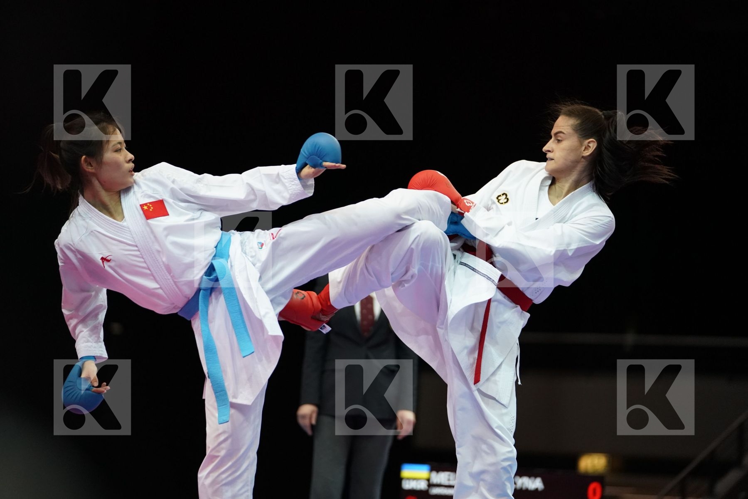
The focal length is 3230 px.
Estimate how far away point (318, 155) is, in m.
9.243
